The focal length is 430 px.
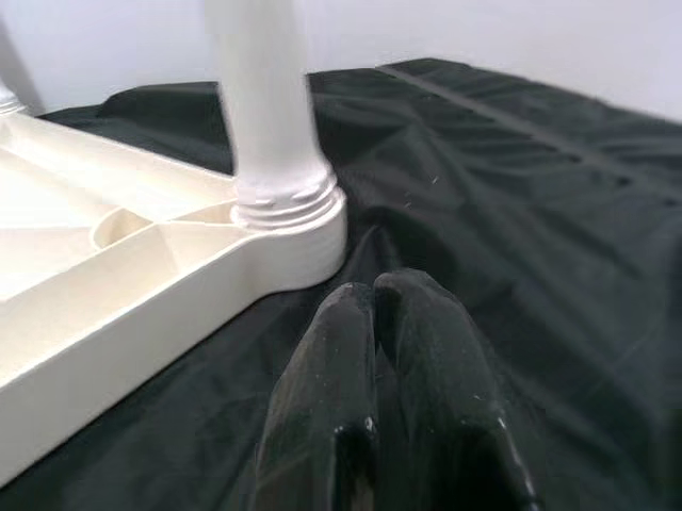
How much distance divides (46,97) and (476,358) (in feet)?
1.780

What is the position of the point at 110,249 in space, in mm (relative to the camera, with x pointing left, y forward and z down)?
(92, 172, 0)

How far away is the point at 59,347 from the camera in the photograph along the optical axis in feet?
0.418

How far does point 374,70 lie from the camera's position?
19.92 inches

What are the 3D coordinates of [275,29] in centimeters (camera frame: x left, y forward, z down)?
(2.2, 14.6, -7.5)

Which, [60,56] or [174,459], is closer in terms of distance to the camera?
[174,459]

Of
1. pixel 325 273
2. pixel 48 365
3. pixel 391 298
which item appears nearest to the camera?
pixel 391 298

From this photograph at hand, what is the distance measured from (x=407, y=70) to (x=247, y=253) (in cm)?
40.2

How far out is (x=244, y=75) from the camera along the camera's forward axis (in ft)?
0.494

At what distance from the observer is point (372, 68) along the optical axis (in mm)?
516

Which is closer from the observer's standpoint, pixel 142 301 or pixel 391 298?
pixel 391 298

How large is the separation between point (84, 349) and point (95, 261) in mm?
47

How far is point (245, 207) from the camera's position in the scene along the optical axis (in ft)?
0.586

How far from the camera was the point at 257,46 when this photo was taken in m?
0.146

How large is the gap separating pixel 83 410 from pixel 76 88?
0.436 m

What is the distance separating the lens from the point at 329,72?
50.5 cm

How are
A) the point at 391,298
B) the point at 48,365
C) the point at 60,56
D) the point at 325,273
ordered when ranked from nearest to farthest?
the point at 391,298 < the point at 48,365 < the point at 325,273 < the point at 60,56

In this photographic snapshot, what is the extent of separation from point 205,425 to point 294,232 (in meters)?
0.077

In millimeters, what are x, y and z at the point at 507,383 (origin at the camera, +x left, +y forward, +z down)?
(-24, 61, 19)

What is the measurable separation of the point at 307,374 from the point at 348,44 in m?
0.511

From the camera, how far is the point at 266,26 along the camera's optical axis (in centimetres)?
14.4

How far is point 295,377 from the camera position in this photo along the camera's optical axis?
0.066 m

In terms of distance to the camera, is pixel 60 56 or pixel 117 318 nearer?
pixel 117 318
